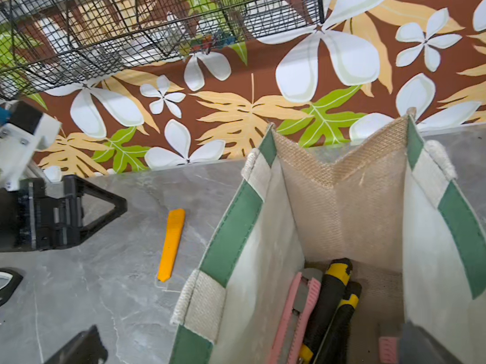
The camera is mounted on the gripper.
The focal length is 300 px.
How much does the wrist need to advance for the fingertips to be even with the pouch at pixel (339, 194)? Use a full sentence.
In the gripper's forward direction, the gap from the tips to the pouch at pixel (339, 194) measures 186 mm.

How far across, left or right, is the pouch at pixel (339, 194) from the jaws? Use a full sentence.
The side offset from the fingertips to the pouch at pixel (339, 194) works out to 90 mm right.

